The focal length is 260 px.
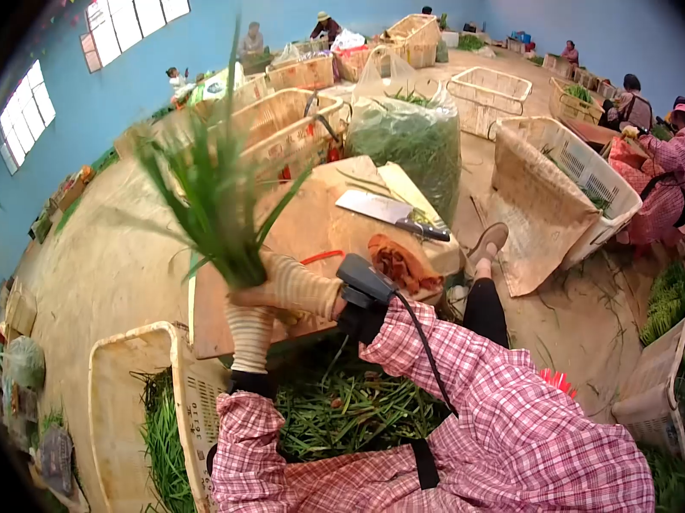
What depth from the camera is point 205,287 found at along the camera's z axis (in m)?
0.555

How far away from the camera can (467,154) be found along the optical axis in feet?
4.574

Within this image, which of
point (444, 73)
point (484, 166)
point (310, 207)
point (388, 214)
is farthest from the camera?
point (444, 73)

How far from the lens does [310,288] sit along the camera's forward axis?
0.311m

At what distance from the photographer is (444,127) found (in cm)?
76.0

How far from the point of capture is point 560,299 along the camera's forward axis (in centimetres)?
77.5

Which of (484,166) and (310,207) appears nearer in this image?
(310,207)

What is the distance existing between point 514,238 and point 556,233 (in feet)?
0.713

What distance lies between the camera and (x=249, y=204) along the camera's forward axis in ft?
0.992

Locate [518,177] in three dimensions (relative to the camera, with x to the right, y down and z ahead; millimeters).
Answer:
(726, -337, 881)

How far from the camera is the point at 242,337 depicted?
0.336m

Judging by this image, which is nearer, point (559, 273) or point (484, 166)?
point (559, 273)

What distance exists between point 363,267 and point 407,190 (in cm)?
44.3

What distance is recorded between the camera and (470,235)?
0.993 m

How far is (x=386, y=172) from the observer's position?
2.367 ft

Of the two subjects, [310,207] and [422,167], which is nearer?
[310,207]

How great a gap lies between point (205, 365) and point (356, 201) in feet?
1.934

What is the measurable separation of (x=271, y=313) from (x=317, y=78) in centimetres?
281.4

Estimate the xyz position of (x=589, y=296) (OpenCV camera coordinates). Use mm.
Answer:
(1059, 167, 748)

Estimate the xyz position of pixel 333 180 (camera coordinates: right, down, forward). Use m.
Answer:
(-0.026, -0.212, 0.711)

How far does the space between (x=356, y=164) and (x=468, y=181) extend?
78.0 cm

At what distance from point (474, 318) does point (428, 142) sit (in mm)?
590

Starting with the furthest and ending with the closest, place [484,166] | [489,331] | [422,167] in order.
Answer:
[484,166]
[422,167]
[489,331]
